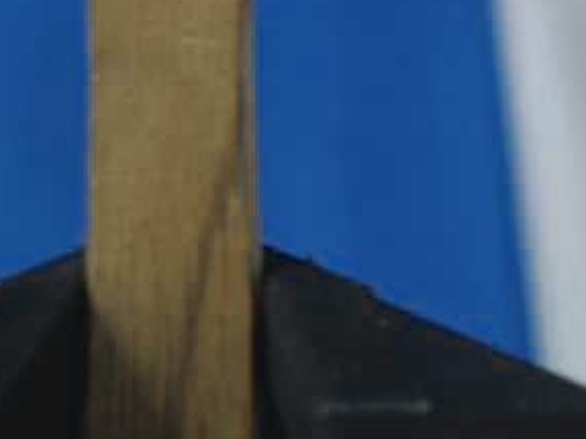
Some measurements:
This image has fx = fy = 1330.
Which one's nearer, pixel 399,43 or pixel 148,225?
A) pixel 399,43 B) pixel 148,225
B
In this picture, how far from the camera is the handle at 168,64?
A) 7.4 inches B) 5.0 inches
B
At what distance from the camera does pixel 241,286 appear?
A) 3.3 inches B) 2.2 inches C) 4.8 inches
C
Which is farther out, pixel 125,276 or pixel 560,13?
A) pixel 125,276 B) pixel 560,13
B
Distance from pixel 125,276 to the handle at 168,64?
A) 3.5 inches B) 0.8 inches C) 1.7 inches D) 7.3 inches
B
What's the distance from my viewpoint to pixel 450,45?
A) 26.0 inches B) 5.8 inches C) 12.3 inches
C
